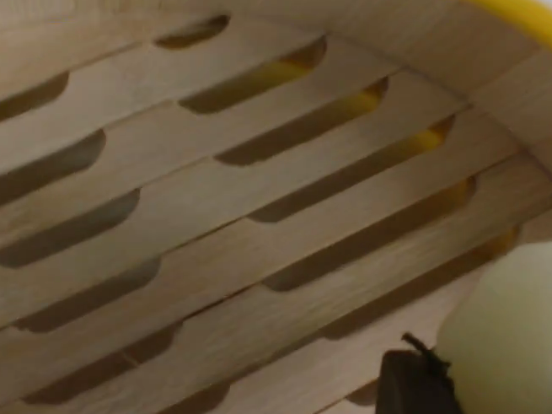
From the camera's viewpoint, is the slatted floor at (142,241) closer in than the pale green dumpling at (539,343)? Nope
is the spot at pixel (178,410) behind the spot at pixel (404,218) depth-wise Nope
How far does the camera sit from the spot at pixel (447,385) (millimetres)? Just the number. 106
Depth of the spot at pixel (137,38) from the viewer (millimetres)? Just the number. 171
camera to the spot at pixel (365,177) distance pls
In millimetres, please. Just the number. 180
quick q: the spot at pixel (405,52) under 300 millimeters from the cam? Yep
